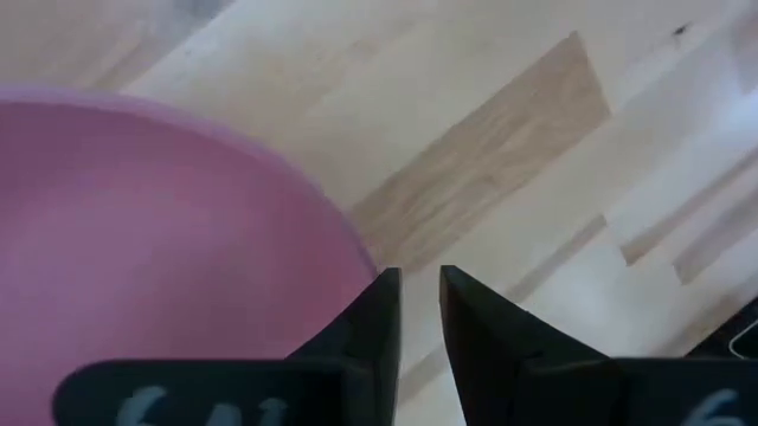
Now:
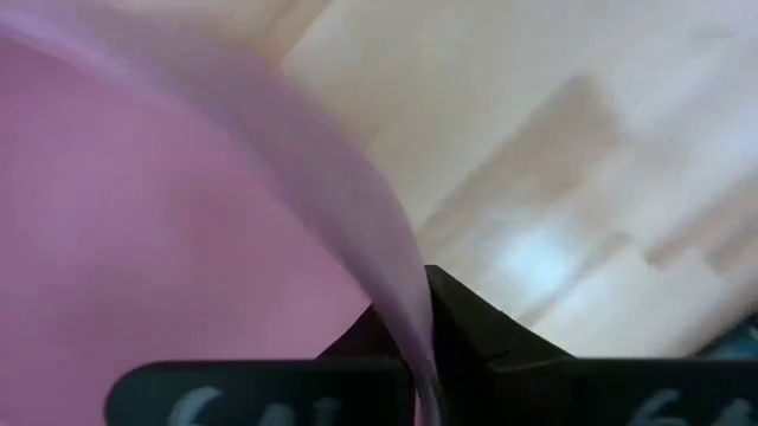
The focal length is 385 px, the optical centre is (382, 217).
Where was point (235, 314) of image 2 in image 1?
[199, 215]
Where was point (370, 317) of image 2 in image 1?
on the gripper
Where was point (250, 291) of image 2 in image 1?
[222, 189]
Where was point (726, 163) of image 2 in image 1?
[686, 160]
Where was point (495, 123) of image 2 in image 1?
[490, 67]
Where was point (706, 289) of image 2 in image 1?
[672, 297]
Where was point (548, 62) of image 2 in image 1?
[539, 18]
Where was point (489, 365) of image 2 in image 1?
on the gripper
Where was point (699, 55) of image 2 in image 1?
[661, 46]
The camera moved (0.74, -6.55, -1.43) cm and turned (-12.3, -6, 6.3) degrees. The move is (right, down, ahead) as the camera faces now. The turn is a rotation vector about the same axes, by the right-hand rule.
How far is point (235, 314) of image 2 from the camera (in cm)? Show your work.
Same point in image 1: (199, 215)
Lens distortion: small
Without the rotation = (199, 215) rotated by (12.3, 6, -6.3) degrees = (240, 151)
Parallax in y = 151 - 314 = -163 px
Pixels from centre = 151 - 217 = -66 px
Depth = (focal length * move down - pixels from centre * move ahead) / parallax = (385 * (-6.55) - (-66) * (-1.43)) / (-163) = (-2521.75 - 94.38) / (-163) = -2616.13 / (-163) = 16.0 cm
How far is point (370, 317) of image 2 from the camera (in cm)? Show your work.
Same point in image 1: it moves with the camera, so can't triangulate
Depth by eye: about 7.3 cm
